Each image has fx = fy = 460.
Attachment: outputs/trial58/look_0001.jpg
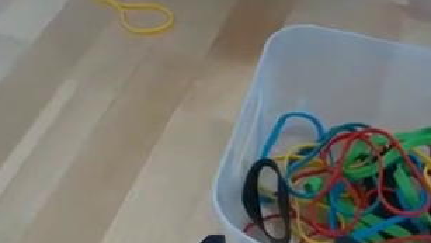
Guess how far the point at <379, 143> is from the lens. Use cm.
27.8 centimeters
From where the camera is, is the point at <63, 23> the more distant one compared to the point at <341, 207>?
yes
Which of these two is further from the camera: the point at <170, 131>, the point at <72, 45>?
the point at <72, 45>
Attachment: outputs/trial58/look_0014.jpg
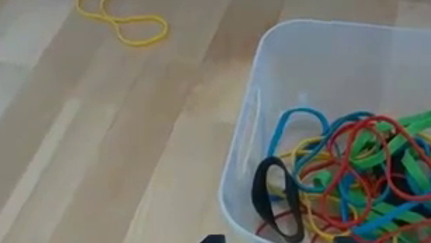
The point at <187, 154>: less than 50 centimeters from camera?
yes
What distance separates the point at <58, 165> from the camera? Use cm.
32.9 centimeters
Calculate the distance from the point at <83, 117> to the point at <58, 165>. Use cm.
4.4 centimeters
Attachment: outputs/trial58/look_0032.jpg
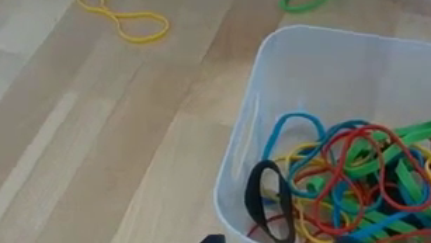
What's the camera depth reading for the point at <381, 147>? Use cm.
27.3 centimeters
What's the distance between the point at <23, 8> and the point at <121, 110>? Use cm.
16.2 centimeters
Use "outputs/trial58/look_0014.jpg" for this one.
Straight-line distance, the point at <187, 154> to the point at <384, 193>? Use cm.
13.5 centimeters
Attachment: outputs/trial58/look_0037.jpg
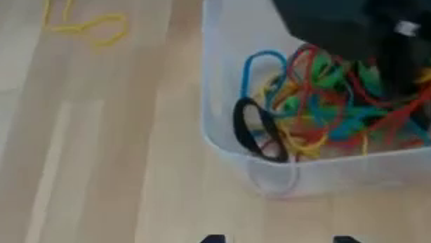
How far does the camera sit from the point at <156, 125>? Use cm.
37.0 centimeters
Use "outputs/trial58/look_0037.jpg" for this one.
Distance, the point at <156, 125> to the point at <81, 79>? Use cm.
9.8 centimeters
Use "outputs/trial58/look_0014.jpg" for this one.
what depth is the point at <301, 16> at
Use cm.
39.4 centimeters
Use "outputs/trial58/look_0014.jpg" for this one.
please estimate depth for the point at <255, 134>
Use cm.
31.6 centimeters
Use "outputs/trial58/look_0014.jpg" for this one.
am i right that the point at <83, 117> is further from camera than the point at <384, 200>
yes
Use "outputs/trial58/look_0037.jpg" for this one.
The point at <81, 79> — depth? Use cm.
42.1 centimeters
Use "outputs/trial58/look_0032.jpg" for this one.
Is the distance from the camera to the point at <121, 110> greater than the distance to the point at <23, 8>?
no
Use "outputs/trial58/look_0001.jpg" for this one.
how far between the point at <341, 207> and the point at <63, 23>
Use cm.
28.1 centimeters
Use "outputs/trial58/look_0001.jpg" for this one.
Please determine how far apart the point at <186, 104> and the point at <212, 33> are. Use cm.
7.8 centimeters
